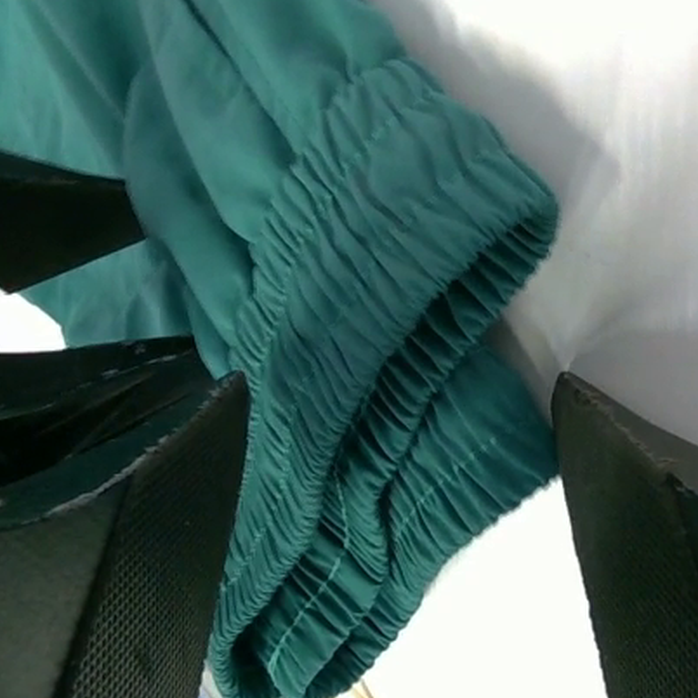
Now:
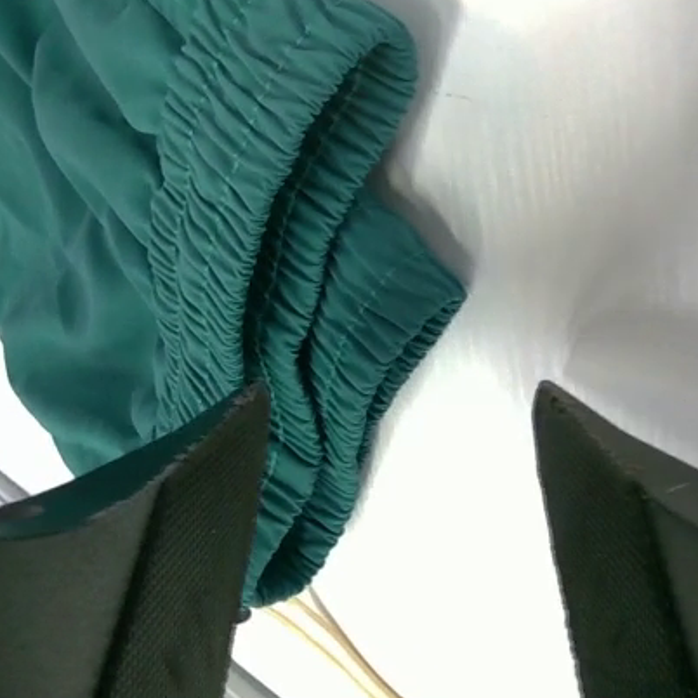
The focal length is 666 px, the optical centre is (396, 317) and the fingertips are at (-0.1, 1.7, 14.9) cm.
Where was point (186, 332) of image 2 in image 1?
[263, 449]
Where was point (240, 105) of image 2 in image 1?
[352, 253]
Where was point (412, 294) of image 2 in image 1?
[513, 467]
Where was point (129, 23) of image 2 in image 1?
[235, 121]
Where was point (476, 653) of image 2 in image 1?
out of view
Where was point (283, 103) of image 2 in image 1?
[404, 268]
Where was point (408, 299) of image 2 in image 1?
[509, 472]
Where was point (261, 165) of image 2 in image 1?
[369, 328]
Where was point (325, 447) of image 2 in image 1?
[392, 566]
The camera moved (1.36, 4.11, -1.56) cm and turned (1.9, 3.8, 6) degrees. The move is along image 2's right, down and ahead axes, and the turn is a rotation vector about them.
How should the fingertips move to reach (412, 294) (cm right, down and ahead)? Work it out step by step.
Match in image 1: (513, 467)
Lens distortion: small
Corrected for the turn = (513, 467) rotated by (-1.9, -3.8, -6) degrees = (485, 478)
Disparity in y = 478 - 294 = 184 px
Pixels from centre = 478 - 317 = 161 px
Depth = (focal length * move down - pixels from centre * move ahead) / disparity = (666 * 4.11 - 161 * (-1.56)) / 184 = (2737.26 - (-251.16)) / 184 = 2988.42 / 184 = 16.2 cm
Right of the camera = (x - centre x) * depth / focal length = (412 - 396) * 16.2 / 666 = 0.4 cm
Down from the camera = (y - centre y) * depth / focal length = (294 - 317) * 16.2 / 666 = -0.6 cm
Offset = (right, down, depth) - fingertips = (0.4, -0.6, 16.2) - (-0.1, 1.7, 14.9) = (0.5, -2.3, 1.3) cm
Between the fingers? no
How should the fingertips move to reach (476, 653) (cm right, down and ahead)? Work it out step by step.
Match in image 1: out of view, so can't triangulate
Depth by eye ~ 22.2 cm
Right of the camera ~ 2.7 cm
Down from the camera ~ 11.4 cm
Offset = (right, down, depth) - fingertips = (2.7, 11.4, 22.2) - (-0.1, 1.7, 14.9) = (2.8, 9.7, 7.3) cm
Between the fingers? no
